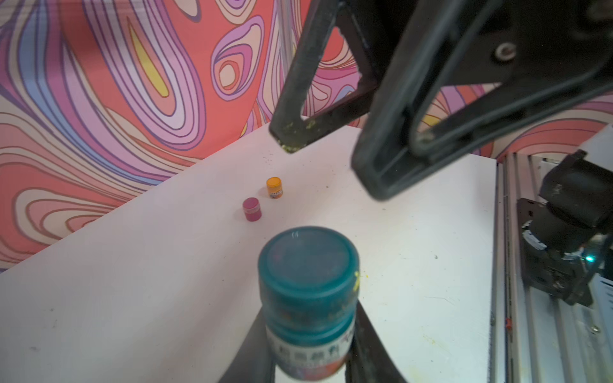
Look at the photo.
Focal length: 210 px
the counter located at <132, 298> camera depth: 33.0 cm
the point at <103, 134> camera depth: 45.3 cm
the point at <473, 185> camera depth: 48.5 cm
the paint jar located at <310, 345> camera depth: 6.1 cm
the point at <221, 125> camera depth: 67.3 cm
